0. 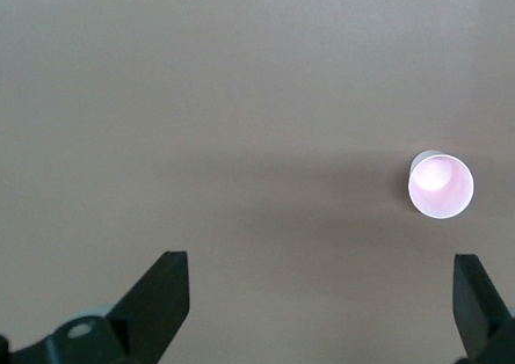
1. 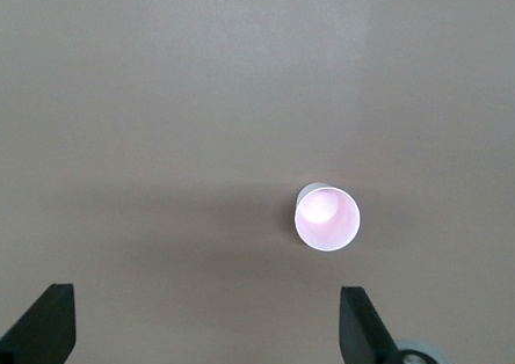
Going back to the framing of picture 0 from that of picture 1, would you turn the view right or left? left
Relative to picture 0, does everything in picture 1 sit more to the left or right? left
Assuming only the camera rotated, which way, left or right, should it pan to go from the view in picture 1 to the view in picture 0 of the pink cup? left
